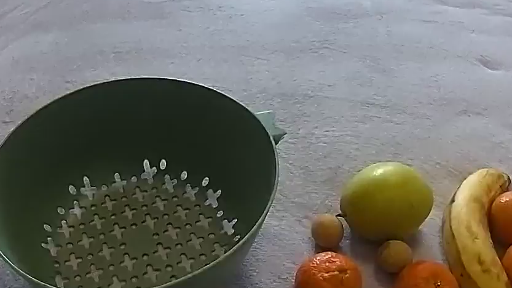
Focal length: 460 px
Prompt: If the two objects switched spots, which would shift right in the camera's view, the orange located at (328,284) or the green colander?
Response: the green colander

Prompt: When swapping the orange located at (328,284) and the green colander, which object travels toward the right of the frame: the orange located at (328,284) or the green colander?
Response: the green colander

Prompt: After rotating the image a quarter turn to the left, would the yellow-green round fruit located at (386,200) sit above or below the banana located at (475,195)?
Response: below

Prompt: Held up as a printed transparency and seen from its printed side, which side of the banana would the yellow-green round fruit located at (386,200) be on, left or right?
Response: left

